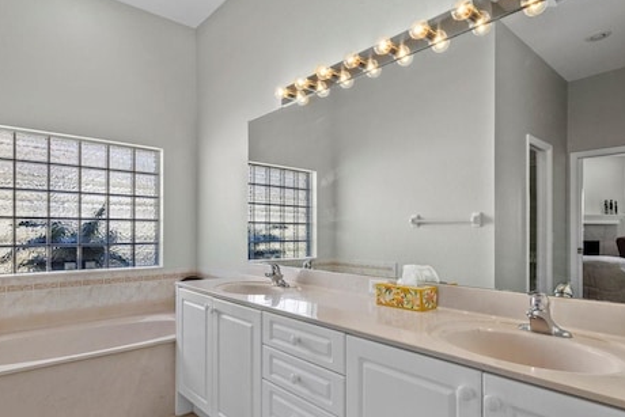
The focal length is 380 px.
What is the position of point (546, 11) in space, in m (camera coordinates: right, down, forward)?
(0.88, -0.74, 1.52)

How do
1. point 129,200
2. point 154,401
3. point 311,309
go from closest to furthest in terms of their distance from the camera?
1. point 311,309
2. point 154,401
3. point 129,200

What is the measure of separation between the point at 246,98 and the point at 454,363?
7.99ft

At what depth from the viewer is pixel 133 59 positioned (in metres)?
3.17

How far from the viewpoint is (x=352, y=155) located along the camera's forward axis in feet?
7.17

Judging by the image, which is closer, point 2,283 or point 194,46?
point 2,283

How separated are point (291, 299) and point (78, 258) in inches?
79.6

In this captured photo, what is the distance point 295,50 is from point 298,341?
6.13ft

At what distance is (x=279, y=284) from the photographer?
7.87ft

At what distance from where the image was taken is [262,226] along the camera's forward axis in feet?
8.83

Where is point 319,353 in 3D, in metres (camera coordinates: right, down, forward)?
(0.03, 0.57, 1.45)

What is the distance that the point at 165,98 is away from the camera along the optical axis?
131 inches

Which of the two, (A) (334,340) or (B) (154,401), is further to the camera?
(B) (154,401)

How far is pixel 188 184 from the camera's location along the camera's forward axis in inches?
135

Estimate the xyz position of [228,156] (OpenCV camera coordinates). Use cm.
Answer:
(-68, -41, 306)

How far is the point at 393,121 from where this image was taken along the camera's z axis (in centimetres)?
200

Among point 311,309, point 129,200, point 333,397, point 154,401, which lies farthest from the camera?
point 129,200

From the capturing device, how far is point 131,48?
3.16 m

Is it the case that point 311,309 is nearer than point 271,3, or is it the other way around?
point 311,309

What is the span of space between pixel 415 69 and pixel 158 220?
248 cm

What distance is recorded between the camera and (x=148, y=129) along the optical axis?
127 inches

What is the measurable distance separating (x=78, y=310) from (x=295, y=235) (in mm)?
1814

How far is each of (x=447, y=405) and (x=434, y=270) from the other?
767mm
